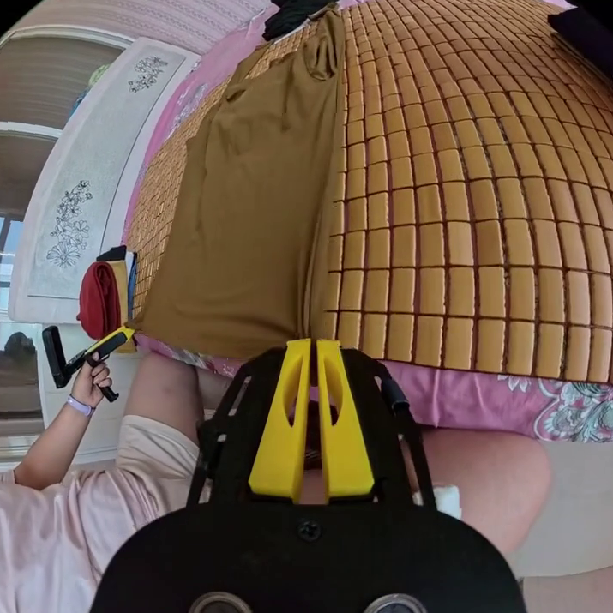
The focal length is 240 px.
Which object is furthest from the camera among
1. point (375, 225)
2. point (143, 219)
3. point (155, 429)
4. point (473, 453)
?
point (143, 219)

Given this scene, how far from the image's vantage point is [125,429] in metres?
0.338

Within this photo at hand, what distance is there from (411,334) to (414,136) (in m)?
0.189

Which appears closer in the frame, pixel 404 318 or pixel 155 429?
pixel 404 318

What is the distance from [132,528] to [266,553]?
0.343 meters

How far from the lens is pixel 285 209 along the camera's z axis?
0.875ft

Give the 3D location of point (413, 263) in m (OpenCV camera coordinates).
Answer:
(0.084, -0.035, 0.180)

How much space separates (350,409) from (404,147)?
23.8 cm

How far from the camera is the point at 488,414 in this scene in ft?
0.456

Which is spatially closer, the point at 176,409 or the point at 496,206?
the point at 496,206

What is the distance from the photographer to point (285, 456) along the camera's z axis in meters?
0.061

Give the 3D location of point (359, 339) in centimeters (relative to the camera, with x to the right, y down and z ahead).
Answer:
(4.5, 2.7, 19.7)

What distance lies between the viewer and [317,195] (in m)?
0.246

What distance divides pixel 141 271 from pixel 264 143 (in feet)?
1.747

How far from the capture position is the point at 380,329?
18.7 cm

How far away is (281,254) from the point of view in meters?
0.261

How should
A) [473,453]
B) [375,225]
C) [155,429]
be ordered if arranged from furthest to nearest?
[155,429] → [375,225] → [473,453]

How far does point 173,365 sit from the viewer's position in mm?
490

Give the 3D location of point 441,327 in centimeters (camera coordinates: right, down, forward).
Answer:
(9.8, 1.3, 15.9)

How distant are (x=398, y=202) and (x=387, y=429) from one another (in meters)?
0.189

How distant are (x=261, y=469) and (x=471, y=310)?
16.5 centimetres

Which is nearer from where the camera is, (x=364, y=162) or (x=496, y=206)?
(x=496, y=206)

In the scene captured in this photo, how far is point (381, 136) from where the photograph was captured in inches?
8.38
